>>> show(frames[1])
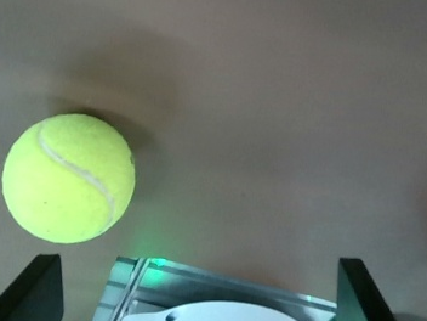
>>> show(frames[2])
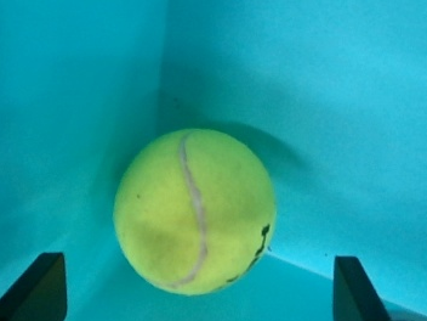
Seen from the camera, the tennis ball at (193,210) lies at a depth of 16.4cm.
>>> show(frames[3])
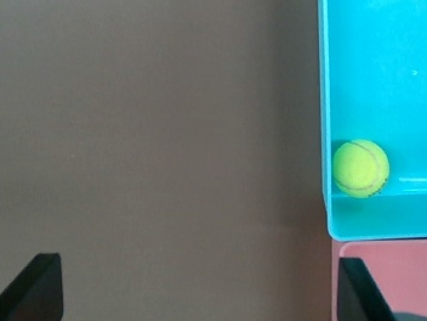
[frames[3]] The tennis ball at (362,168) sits 51.6cm from the camera.
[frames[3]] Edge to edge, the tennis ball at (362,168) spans 6.1cm.
